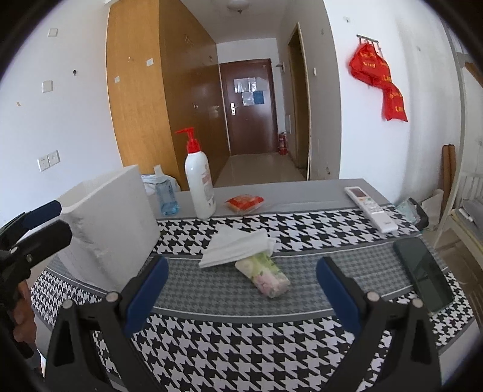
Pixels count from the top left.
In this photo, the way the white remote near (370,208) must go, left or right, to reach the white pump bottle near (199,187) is left.
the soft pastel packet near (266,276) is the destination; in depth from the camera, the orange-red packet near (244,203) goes closer
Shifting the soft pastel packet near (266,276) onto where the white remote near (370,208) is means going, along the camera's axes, 247 millimetres to the right, 82 millimetres up and 112 millimetres forward.
